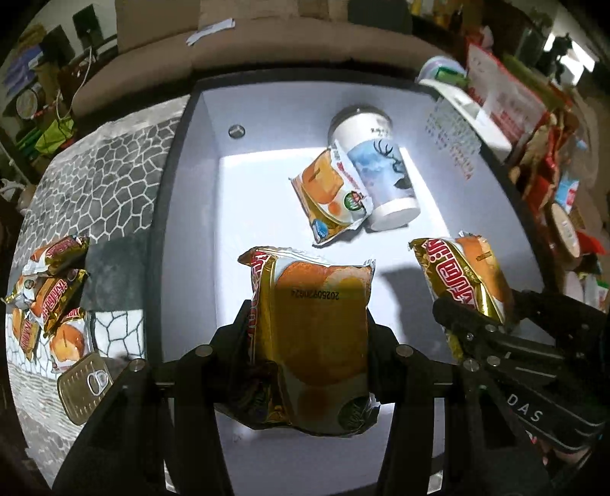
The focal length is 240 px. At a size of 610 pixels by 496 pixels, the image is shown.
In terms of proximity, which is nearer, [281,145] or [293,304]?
[293,304]

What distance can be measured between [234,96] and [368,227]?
19.9cm

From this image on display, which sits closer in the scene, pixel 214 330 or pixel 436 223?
pixel 214 330

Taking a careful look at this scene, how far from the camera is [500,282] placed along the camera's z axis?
111mm

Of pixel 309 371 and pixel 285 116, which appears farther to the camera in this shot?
pixel 285 116

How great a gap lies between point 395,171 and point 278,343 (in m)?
0.192

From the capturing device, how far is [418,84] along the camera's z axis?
21.8cm

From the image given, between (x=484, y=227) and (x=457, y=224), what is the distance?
0.045 meters

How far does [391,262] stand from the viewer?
23.4 centimetres

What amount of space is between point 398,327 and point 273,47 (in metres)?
0.922

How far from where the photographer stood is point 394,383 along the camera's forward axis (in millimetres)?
67

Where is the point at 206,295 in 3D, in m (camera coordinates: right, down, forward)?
(-0.081, 0.042, 0.183)

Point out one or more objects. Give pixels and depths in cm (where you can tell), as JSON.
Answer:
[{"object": "gold-and-orange bread packet", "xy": [313, 336], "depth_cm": 8.3}, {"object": "stone-pattern cloth", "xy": [103, 179]}, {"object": "white deer-print cup", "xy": [377, 168], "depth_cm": 21.1}, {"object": "gold tin can", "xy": [83, 392]}]

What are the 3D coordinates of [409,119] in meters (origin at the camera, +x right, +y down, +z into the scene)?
(0.142, -0.169, 0.261)

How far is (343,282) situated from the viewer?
9.4 centimetres

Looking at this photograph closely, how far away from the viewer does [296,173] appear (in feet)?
0.903

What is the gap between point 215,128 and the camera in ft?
0.786

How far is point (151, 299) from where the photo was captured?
9.5 cm
